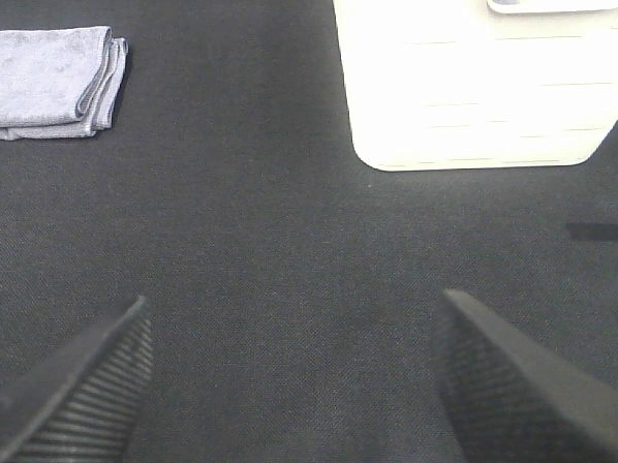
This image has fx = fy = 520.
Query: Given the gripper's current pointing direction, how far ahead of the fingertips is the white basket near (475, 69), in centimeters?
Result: ~27.3 cm
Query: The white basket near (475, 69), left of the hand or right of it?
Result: Right
